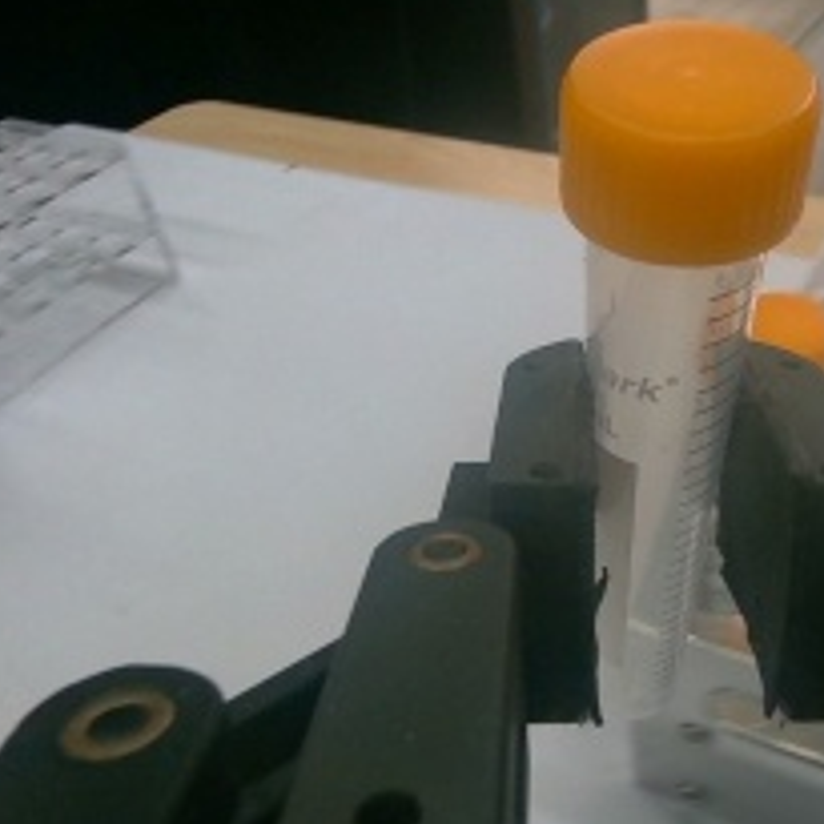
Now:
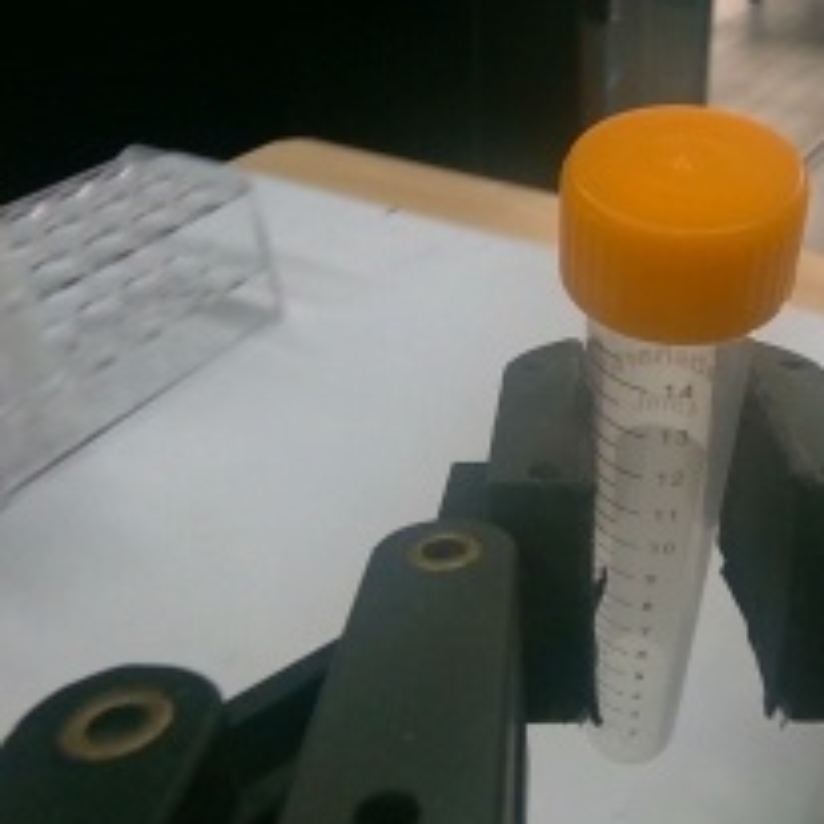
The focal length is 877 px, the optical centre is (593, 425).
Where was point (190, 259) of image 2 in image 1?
[80, 229]
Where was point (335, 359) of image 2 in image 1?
[230, 318]
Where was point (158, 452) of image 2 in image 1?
[55, 420]
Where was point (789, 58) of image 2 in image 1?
out of view
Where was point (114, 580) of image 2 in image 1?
[11, 545]
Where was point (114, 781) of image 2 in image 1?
on the gripper
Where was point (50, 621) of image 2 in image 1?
out of view
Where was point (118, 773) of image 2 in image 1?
on the gripper
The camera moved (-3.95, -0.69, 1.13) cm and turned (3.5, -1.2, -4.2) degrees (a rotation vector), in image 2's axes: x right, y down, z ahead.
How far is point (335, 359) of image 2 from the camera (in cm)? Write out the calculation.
In image 1: (230, 318)
Lens distortion: small
Corrected for the turn = (230, 318) rotated by (-3.5, 1.2, 4.2) degrees = (260, 347)
Shift in x = 260 − 335 = -75 px
Pixels from centre = 260 − 593 = -333 px
Depth = (focal length × move right − pixels from centre × move ahead) / shift = (877 × (-3.95) − (-333) × 1.13) / (-75) = (-3464.15 − (-376.29)) / (-75) = -3087.86 / (-75) = 41.2 cm
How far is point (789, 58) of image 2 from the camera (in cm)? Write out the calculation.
In image 1: out of view, so can't triangulate
Depth by eye ≈ 312.9 cm
